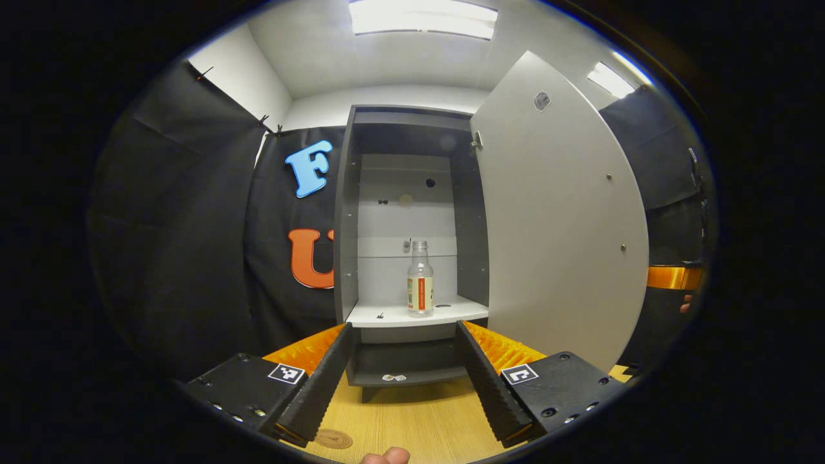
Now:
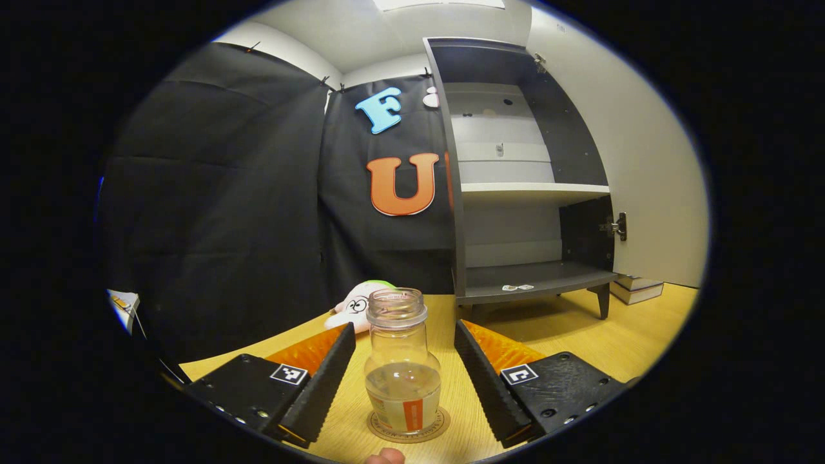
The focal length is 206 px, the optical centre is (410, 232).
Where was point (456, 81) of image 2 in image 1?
[380, 153]
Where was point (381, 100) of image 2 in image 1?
[311, 156]
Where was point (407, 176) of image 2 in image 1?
[324, 251]
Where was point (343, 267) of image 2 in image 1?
[272, 325]
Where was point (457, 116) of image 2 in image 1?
[371, 204]
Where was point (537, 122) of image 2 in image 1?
[454, 210]
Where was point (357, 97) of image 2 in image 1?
[289, 147]
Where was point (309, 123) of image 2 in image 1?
[240, 175]
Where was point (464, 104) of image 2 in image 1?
[381, 188]
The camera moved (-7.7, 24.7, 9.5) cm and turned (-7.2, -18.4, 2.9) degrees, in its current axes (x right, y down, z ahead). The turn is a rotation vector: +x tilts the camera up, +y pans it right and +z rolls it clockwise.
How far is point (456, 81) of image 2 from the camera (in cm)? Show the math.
Match in image 1: (380, 153)
Lens distortion: too large to triangulate
Depth ≈ 58.2 cm
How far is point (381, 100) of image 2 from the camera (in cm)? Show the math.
Match in image 1: (311, 156)
Lens distortion: too large to triangulate
Depth ≈ 88.4 cm
